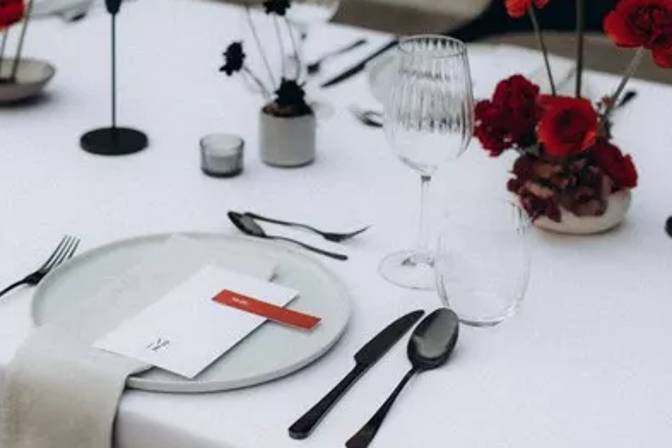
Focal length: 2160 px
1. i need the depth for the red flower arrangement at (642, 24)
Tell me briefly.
Close to 191 cm.
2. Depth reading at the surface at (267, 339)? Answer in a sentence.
I'd estimate 179 cm.
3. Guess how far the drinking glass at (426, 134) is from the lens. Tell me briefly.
Estimated at 191 cm.
